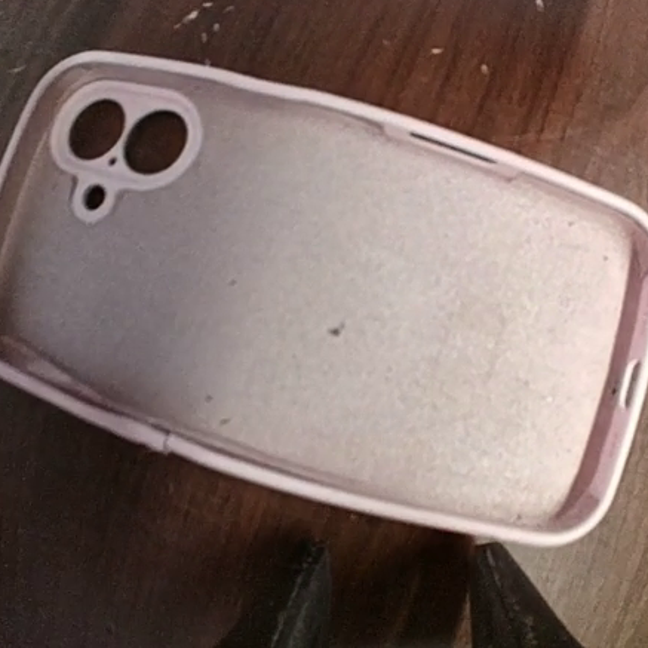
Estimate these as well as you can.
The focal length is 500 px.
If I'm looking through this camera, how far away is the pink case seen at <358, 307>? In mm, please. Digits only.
100
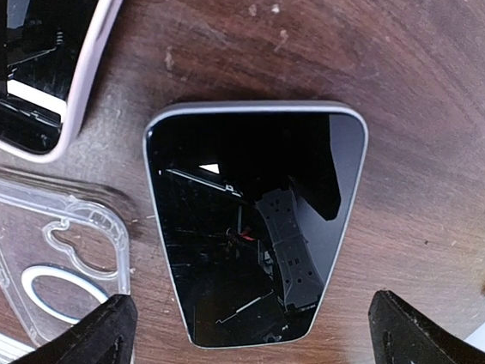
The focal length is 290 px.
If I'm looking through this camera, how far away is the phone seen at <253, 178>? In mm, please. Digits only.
95
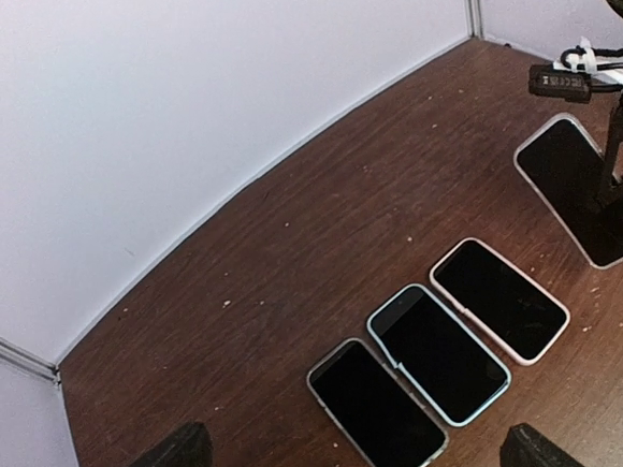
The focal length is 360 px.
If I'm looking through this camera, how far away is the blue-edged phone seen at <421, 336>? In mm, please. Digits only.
356
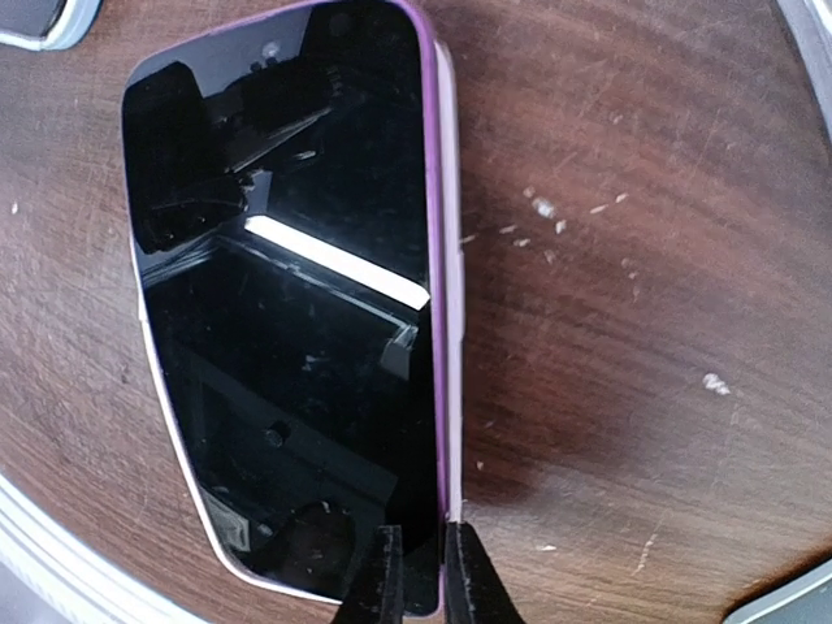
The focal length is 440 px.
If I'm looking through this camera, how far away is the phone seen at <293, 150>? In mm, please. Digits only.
74
